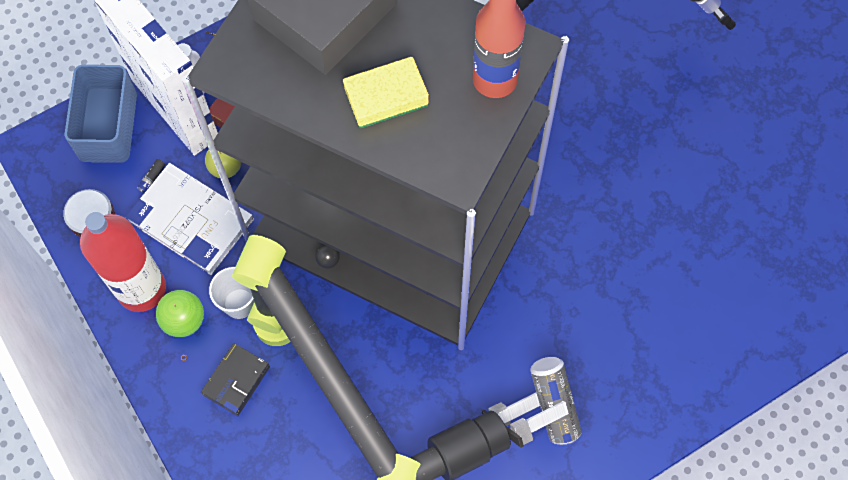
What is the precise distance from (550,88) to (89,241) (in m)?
0.90

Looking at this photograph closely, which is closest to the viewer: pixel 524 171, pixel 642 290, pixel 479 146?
pixel 479 146

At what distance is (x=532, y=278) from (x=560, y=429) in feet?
1.08

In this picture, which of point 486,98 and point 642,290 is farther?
point 642,290

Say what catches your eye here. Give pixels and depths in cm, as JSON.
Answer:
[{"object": "bottle", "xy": [122, 261], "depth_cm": 190.6}, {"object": "box", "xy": [156, 68], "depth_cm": 197.1}]

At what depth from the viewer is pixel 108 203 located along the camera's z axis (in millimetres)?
2155

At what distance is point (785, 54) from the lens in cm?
229.4

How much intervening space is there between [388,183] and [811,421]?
1.40 meters

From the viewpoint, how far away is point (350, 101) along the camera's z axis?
1567mm

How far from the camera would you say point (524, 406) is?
1919mm

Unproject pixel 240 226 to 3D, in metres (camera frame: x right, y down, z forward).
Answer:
(-0.314, -0.023, 2.074)

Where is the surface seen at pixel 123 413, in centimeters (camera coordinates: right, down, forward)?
(-63.9, 36.9, 257.6)

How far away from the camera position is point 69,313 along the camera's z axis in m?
2.65

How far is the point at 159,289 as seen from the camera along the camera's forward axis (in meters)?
2.10

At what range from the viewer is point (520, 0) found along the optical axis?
1997 millimetres

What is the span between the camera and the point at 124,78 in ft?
7.18

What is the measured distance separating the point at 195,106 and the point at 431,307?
62.4 centimetres

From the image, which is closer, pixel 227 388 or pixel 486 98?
pixel 486 98
